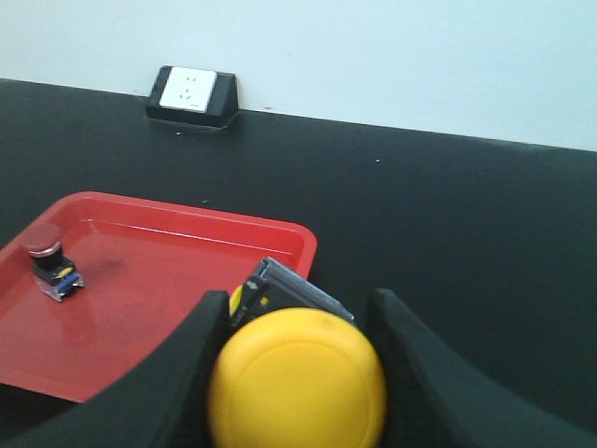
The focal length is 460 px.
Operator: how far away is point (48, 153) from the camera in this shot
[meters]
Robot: It's 0.736m away.
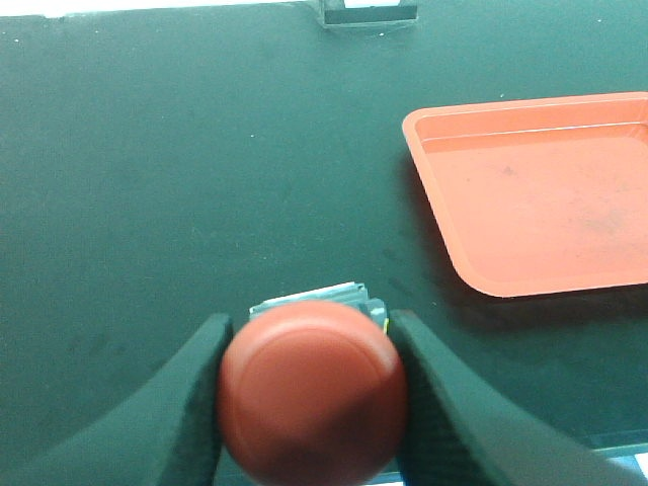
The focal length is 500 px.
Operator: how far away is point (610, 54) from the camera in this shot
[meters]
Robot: It's 0.720m away.
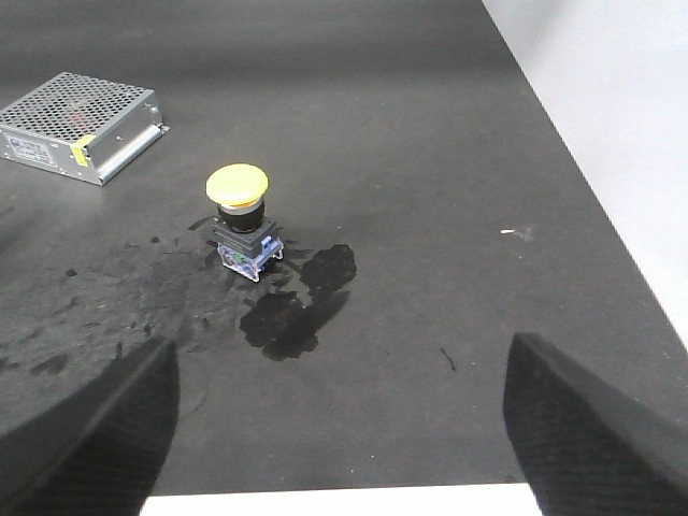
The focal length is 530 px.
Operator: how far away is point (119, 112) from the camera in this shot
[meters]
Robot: It's 0.471m away.
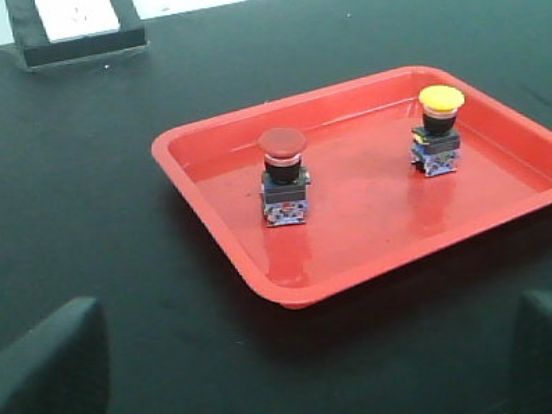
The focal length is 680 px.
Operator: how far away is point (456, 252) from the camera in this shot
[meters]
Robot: It's 0.533m away.
